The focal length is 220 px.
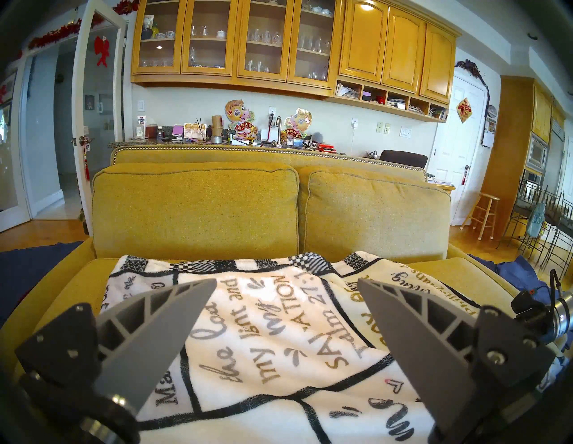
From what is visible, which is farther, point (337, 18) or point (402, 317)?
point (337, 18)

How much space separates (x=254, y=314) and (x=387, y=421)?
23.5 cm

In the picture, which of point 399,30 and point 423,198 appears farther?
point 399,30

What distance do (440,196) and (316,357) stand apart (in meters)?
0.814

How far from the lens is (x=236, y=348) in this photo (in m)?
0.289

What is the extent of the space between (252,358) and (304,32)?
2.277 meters

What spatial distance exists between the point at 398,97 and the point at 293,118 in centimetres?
108.2

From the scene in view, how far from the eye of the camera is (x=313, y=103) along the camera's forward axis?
2114 millimetres

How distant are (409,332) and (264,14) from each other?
2.289 meters

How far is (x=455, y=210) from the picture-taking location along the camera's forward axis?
9.647 feet

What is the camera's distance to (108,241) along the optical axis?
574mm

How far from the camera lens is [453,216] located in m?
2.983

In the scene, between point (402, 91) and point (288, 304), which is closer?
point (288, 304)

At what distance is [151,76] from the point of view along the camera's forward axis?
151.5cm

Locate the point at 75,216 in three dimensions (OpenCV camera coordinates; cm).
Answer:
(-231.1, -6.1, 200.7)

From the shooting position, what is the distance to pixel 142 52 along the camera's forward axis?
1434 millimetres

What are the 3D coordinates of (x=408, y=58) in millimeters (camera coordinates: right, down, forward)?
(1162, -1571, 1779)

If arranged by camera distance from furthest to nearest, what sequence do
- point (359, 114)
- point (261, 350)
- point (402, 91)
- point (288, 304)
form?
1. point (359, 114)
2. point (402, 91)
3. point (288, 304)
4. point (261, 350)

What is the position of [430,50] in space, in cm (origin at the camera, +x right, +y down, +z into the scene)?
(143.4, -170.9, 176.0)

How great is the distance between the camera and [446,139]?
2.488 m

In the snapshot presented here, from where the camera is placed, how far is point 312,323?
0.362 m

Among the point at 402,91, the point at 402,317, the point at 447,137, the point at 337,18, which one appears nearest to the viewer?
the point at 402,317

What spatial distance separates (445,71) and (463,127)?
37.53 inches
